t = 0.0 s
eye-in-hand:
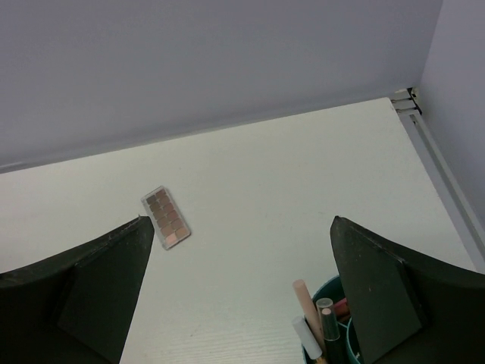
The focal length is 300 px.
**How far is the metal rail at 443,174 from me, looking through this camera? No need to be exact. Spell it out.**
Forty-eight centimetres

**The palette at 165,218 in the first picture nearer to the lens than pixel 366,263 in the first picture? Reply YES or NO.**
NO

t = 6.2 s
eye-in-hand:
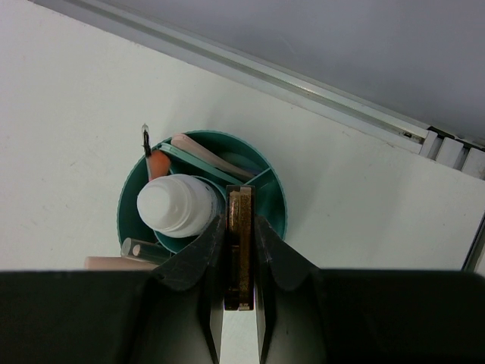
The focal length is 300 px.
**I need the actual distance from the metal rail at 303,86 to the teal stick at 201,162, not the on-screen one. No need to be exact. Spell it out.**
Seventeen centimetres

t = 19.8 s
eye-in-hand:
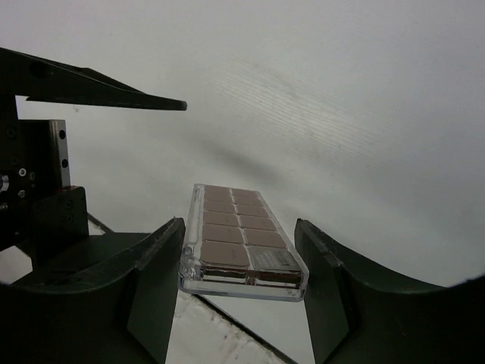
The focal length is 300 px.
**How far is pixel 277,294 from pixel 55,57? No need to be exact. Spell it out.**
Fifty-five centimetres

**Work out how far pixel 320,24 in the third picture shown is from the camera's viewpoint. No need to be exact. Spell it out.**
Thirty-six centimetres

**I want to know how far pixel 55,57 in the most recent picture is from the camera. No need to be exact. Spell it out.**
Forty-nine centimetres

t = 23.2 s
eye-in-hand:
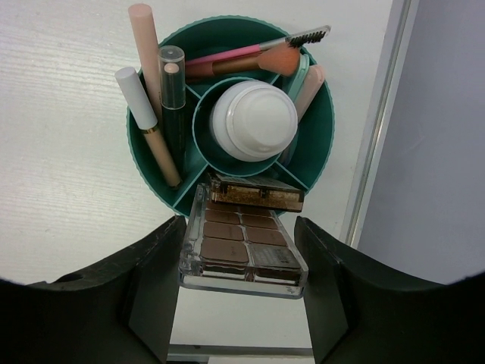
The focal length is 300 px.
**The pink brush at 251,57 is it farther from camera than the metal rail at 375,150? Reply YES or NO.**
NO

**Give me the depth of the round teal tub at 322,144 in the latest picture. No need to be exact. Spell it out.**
Twenty-three centimetres

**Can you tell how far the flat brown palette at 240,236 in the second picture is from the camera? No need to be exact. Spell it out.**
Thirteen centimetres

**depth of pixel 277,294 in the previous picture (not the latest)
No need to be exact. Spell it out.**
Twelve centimetres

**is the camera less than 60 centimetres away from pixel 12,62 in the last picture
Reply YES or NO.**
YES

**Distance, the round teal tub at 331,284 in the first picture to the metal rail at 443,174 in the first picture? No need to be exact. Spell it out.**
Thirty-one centimetres

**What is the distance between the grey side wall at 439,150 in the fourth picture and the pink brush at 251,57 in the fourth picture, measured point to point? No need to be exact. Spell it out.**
Twenty-three centimetres

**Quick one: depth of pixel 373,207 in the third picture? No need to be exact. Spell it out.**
Thirty-five centimetres

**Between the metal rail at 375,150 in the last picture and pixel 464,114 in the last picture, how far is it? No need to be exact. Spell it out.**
Nine centimetres

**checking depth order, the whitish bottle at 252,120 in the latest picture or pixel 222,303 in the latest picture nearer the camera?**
The whitish bottle at 252,120 in the latest picture

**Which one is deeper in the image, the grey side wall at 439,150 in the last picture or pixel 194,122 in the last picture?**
The grey side wall at 439,150 in the last picture

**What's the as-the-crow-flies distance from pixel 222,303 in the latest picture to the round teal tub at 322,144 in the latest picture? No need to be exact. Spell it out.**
Twenty-one centimetres

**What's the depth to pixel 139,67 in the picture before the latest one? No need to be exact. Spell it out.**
Forty-four centimetres

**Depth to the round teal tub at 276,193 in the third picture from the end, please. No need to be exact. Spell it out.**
Twenty-seven centimetres

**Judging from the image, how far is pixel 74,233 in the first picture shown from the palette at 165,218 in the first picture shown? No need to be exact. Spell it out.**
Twenty centimetres

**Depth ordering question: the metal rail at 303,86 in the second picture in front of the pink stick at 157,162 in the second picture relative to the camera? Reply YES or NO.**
NO

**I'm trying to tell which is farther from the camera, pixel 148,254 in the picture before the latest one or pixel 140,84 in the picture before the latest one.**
Pixel 140,84 in the picture before the latest one

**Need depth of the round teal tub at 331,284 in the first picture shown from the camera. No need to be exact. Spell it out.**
Thirty-three centimetres

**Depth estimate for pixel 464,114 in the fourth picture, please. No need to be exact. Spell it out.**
Twenty-eight centimetres

